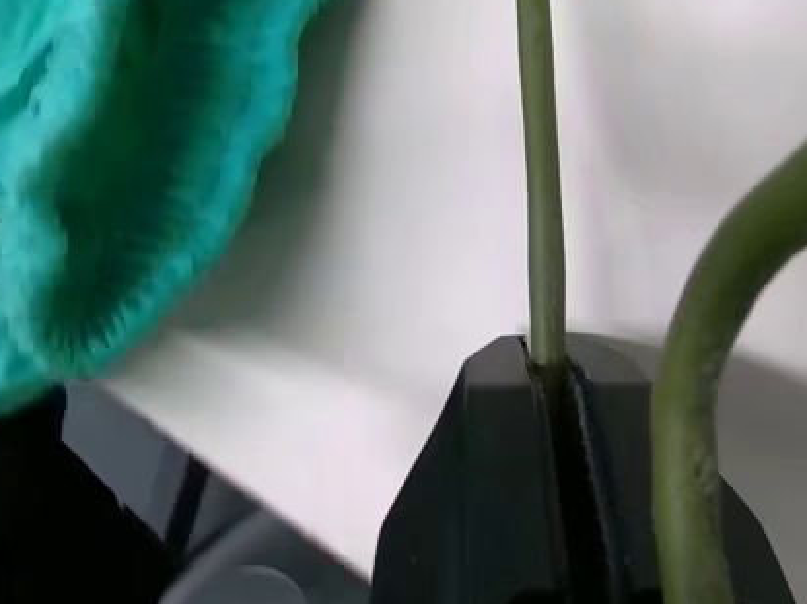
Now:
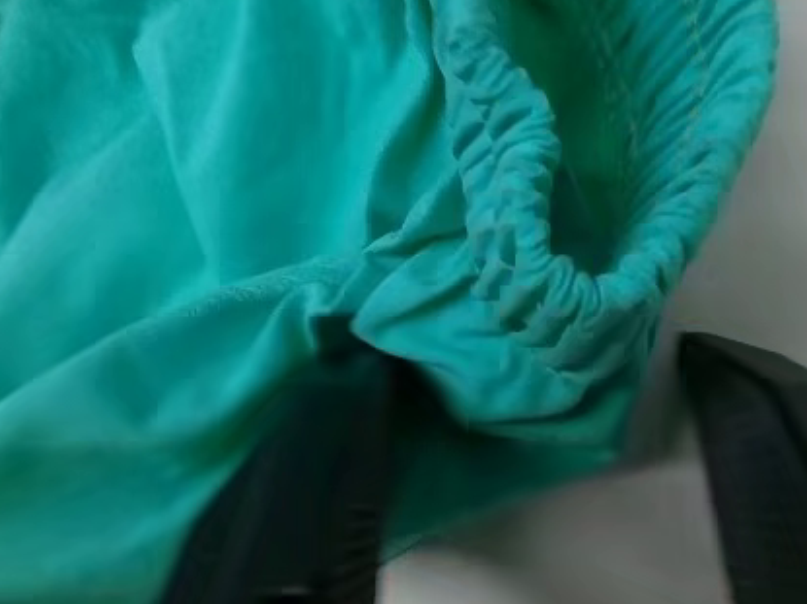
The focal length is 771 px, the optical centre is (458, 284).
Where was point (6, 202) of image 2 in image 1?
out of view
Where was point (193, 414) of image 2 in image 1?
out of view
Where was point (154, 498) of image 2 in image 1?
out of view
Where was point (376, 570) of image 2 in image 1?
on the gripper
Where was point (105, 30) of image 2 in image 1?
out of view
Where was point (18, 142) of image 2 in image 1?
out of view
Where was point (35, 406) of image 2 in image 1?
out of view
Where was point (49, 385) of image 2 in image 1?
out of view
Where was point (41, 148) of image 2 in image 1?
out of view
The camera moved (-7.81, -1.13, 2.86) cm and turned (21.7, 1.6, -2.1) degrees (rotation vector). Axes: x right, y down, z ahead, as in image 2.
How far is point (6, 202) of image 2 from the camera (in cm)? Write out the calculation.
In image 1: out of view, so can't triangulate
Depth by eye ≈ 13.0 cm
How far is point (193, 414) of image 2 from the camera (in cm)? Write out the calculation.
In image 1: out of view, so can't triangulate
Depth by eye ≈ 8.7 cm
